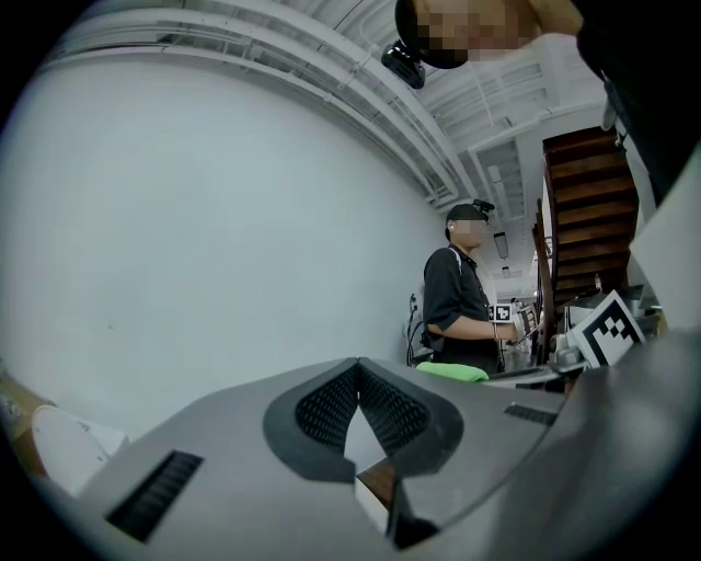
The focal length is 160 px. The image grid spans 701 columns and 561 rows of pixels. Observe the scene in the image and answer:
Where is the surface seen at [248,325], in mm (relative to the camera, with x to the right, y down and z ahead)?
(-401, 179, 560)

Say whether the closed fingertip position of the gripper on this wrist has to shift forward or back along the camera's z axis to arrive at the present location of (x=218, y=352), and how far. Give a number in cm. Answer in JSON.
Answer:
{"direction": "forward", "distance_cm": 36.6}

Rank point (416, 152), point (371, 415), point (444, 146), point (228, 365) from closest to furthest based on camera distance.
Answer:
1. point (371, 415)
2. point (228, 365)
3. point (444, 146)
4. point (416, 152)

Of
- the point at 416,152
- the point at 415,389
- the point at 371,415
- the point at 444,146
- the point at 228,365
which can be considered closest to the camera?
the point at 415,389

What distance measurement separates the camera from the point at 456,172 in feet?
4.67

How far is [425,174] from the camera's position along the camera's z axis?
65.26 inches

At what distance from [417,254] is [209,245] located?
4.757 feet

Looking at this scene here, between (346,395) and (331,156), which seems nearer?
(346,395)

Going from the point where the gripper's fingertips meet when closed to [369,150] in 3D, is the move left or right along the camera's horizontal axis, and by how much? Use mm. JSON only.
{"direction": "right", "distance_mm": 139}

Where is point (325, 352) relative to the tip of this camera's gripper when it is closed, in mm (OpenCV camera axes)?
(-138, 298, 640)

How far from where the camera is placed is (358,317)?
903mm

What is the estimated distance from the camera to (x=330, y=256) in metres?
0.84

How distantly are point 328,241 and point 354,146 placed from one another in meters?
0.92

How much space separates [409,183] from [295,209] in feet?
4.61

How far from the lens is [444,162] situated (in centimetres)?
133.3

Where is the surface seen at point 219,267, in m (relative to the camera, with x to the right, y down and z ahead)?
(-0.500, -0.043, 0.522)

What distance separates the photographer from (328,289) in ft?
2.65

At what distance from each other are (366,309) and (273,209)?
713 mm

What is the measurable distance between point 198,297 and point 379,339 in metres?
0.94

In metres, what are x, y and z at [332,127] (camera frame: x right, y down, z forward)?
(-0.157, -1.164, 0.999)

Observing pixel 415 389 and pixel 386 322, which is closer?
pixel 415 389

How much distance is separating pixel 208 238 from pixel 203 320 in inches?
12.07

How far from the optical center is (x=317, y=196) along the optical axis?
0.84m

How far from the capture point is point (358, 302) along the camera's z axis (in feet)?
3.01

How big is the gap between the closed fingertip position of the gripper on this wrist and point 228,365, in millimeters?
660

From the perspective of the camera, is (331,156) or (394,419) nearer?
(394,419)

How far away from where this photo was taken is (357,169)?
1085 mm
